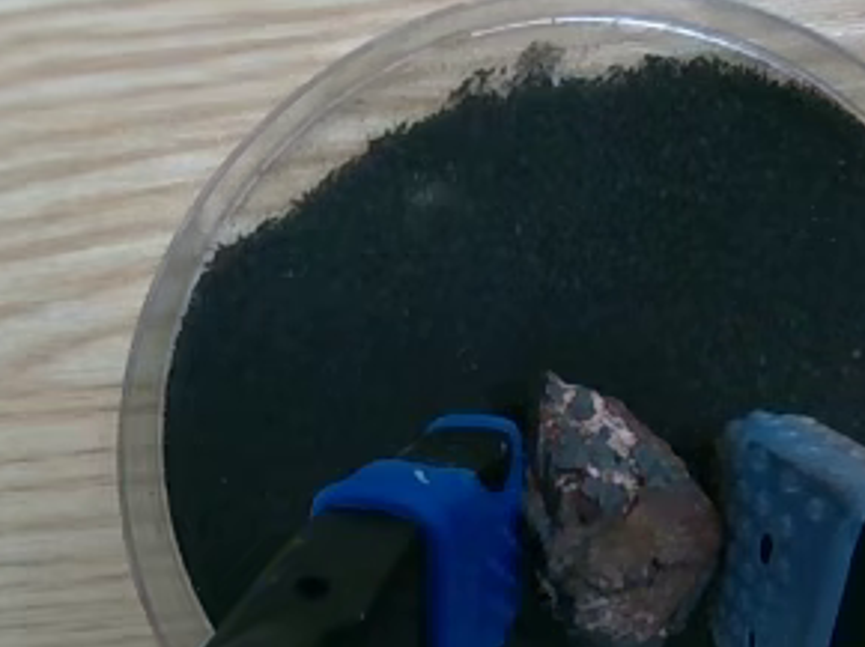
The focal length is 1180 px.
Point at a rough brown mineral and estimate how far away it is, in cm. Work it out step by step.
Location: (627, 532)
Edges: (526, 513), (718, 541)
Size in pixels = sqrt((718 - 526)**2 + (541 - 513)**2) = 194 px
Physical size ~ 2.3 cm
Distance from the camera = focal length * physical size / size in pixels = 1180 * 2.3 / 194 = 14.0 cm
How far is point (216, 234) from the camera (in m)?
0.118
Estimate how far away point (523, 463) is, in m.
0.130
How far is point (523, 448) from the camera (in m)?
0.128
